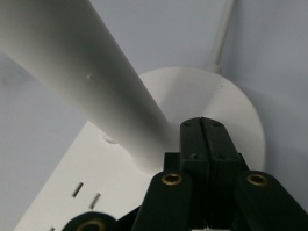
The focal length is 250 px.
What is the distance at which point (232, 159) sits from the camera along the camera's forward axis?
2.75 inches

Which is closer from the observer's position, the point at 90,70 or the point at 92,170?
the point at 90,70

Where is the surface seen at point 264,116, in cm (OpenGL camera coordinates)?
(6.4, -0.1, -14.1)

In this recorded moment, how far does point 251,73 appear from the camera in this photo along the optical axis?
0.157 m

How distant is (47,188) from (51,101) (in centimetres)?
9.2

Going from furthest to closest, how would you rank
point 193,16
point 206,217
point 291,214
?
point 193,16 → point 206,217 → point 291,214

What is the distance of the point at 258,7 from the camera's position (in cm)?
17.9

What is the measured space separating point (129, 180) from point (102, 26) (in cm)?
7.7

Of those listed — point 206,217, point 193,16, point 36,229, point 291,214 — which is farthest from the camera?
point 193,16

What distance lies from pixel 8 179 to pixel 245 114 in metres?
0.168

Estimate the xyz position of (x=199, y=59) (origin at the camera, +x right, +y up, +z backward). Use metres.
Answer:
(0.032, 0.039, -0.176)

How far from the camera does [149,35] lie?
0.671 ft

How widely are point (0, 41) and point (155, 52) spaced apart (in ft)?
0.484

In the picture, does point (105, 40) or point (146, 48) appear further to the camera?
point (146, 48)

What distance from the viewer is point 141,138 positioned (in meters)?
0.093

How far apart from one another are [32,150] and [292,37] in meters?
0.197

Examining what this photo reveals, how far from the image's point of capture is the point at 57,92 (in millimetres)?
68

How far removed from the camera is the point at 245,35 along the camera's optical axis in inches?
6.77

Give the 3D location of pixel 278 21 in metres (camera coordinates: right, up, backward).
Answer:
(0.085, 0.065, -0.167)

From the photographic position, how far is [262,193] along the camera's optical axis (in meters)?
0.060

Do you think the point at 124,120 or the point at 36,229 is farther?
the point at 36,229

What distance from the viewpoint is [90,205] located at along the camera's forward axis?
0.121 m

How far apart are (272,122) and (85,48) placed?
0.383ft
